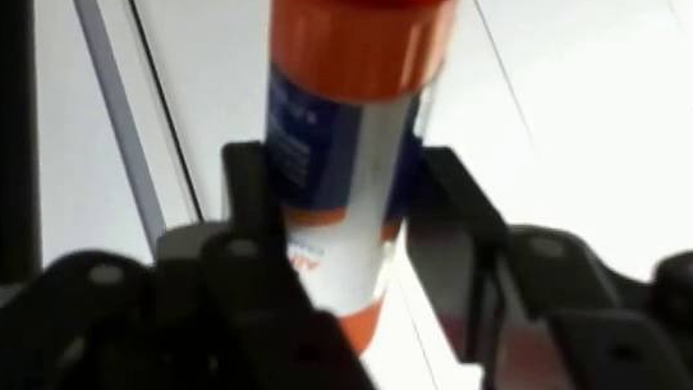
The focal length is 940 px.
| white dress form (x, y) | no white dress form in this image |
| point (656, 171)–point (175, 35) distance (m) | 1.1 |
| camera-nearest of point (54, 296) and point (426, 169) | point (54, 296) |
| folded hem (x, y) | no folded hem in view |
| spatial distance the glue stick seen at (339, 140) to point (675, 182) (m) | 2.1 |
